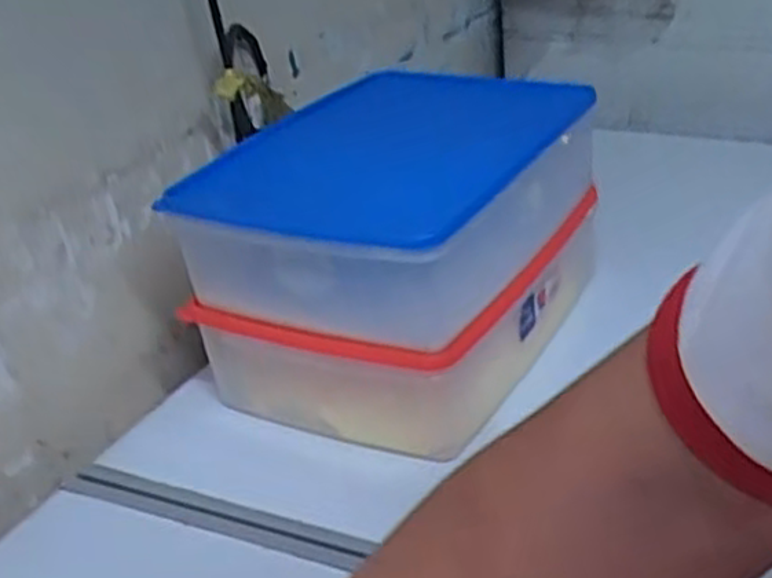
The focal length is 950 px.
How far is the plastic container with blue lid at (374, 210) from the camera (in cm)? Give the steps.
Opposite edges: (160, 196), (558, 227)
Real span ≈ 33.2 cm
Span in the image = sqrt((558 - 160)^2 + (227 - 196)^2) = 399 px
Distance from the camera = focal length * real span / span in the image = 950 * 33.2 / 399 = 79.0 cm
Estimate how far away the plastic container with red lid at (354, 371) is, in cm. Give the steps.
Opposite edges: (177, 316), (596, 197)
Real span ≈ 38.0 cm
Span in the image = sqrt((596 - 177)^2 + (316 - 197)^2) = 436 px
Distance from the camera = focal length * real span / span in the image = 950 * 38.0 / 436 = 82.8 cm
